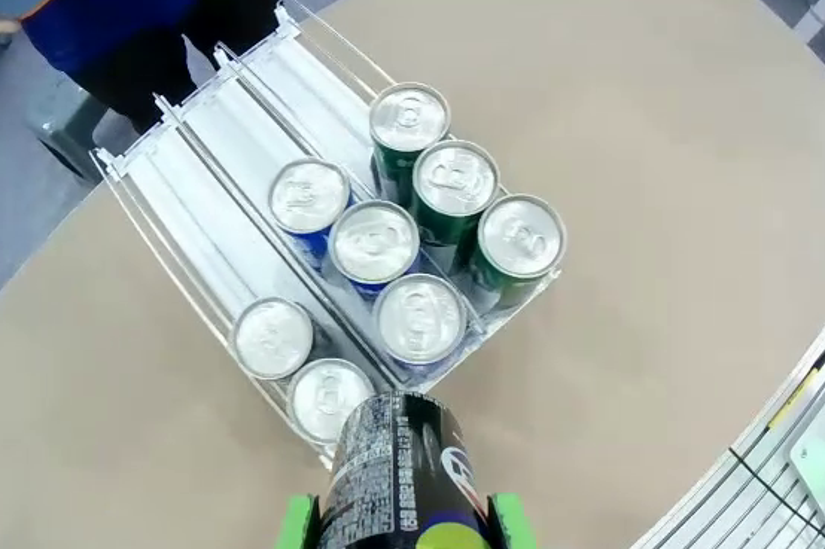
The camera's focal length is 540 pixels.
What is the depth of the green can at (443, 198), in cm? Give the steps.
Physical span: about 4.5 cm
Edge pixels: (412, 182), (479, 218)
Apparent span = sqrt((479 - 412)^2 + (218 - 182)^2) = 76 px
Depth = focal length * physical span / apparent span = 540 * 4.5 / 76 = 32.0 cm
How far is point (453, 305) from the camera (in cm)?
30.0
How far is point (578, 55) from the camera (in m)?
0.466
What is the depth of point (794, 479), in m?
0.543
